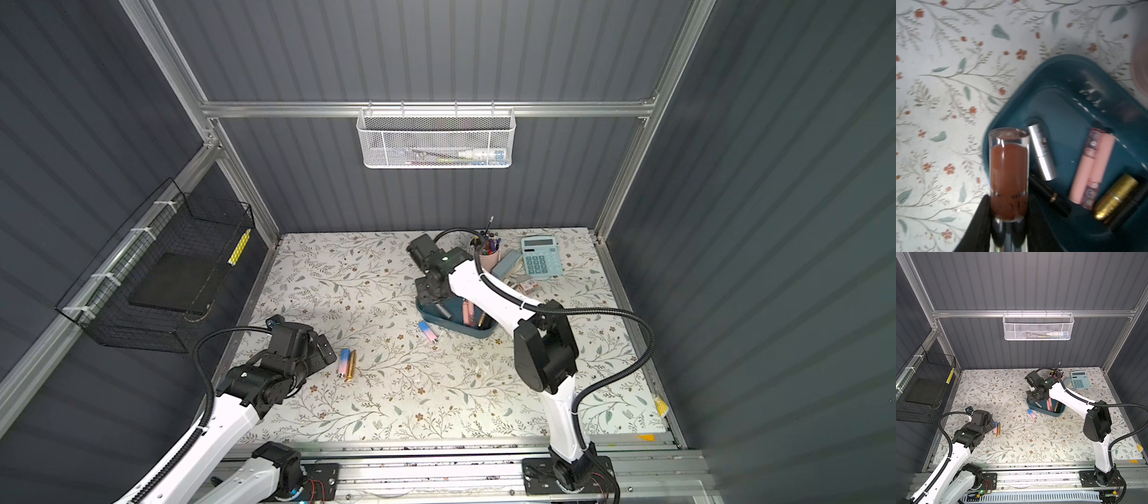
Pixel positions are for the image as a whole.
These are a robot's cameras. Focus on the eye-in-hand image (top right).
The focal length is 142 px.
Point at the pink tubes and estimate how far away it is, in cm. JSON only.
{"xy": [1094, 169], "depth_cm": 19.9}
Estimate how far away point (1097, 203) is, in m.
0.21
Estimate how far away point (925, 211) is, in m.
0.22
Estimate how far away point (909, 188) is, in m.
0.22
